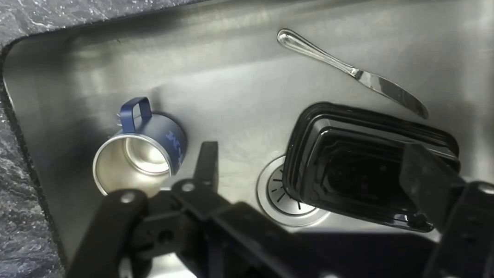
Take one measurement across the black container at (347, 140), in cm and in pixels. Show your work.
Physical span ≈ 13.6 cm
Edge pixels: (358, 218), (384, 115)
Apparent span = √((384 - 358)² + (218 - 115)²) = 106 px
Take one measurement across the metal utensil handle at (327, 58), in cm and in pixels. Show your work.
Physical span ≈ 11.0 cm
Edge pixels: (278, 33), (356, 73)
Apparent span = √((356 - 278)² + (73 - 33)²) = 88 px
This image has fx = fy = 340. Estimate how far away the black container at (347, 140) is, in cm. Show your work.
Depth = focal length · physical span / apparent span = 340 · 13.6 / 106 = 43.6 cm
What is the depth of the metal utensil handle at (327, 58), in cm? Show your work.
Depth = focal length · physical span / apparent span = 340 · 11.0 / 88 = 42.5 cm
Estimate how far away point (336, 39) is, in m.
0.422
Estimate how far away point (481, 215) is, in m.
0.094
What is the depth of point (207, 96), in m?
0.452
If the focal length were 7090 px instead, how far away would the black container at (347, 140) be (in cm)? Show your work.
Depth = focal length · physical span / apparent span = 7090 · 13.6 / 106 = 909.7 cm
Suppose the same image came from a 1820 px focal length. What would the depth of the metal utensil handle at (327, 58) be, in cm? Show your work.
Depth = focal length · physical span / apparent span = 1820 · 11.0 / 88 = 227.5 cm
